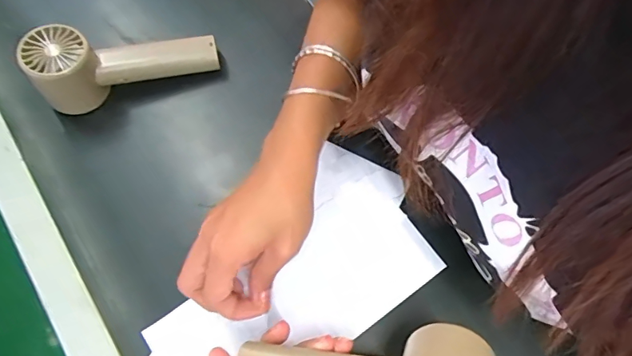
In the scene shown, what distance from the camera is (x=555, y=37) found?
0.576 ft

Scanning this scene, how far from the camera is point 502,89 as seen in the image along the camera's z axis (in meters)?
0.205

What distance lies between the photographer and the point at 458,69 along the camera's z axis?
0.713 feet

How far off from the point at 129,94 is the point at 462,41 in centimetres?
31.7

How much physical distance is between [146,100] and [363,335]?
0.934 ft

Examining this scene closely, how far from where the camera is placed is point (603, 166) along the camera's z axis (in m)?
0.184

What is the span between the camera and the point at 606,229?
0.191 meters

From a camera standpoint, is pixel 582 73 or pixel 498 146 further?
pixel 498 146

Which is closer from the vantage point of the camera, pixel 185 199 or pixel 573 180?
pixel 573 180

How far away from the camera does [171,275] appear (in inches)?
14.12

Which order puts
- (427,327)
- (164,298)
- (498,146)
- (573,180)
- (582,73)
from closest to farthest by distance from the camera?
1. (582,73)
2. (573,180)
3. (498,146)
4. (427,327)
5. (164,298)

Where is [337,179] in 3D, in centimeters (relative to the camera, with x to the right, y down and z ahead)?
(1.9, 0.2, 39.2)

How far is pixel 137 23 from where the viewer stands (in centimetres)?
47.2

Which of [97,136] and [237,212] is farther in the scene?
[97,136]

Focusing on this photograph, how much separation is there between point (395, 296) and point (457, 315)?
0.051m

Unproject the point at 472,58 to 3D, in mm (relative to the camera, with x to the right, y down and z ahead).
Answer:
(72, -55, 209)

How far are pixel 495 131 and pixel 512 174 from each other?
0.073 feet

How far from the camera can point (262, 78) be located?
44.1 centimetres

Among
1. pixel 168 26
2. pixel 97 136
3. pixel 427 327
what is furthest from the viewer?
pixel 168 26

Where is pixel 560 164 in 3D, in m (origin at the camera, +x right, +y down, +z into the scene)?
(0.107, -0.006, 0.197)

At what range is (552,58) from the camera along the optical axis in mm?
180

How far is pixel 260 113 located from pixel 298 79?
0.261 ft

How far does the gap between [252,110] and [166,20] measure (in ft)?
0.474
